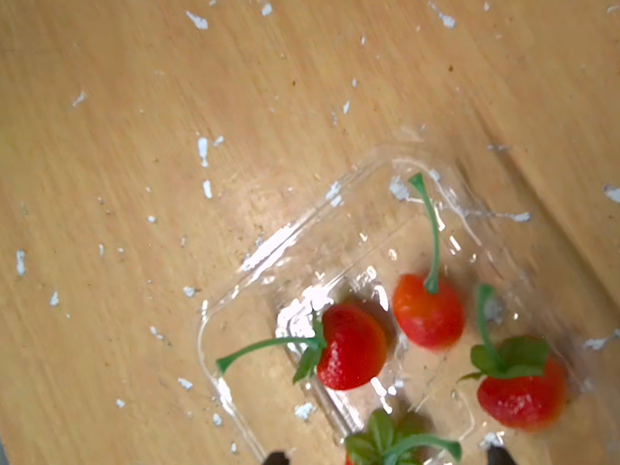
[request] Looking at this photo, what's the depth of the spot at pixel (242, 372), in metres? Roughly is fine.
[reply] Close to 0.19 metres.
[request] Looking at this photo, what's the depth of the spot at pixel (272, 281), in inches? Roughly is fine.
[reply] It's about 7 inches away.
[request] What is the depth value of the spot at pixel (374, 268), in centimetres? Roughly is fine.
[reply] I'd estimate 17 centimetres.
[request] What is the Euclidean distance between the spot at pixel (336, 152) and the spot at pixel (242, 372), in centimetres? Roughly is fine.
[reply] Estimated: 9 centimetres.
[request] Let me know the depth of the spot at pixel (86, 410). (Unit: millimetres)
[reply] Depth: 227 millimetres.
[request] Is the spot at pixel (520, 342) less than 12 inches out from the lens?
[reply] Yes.
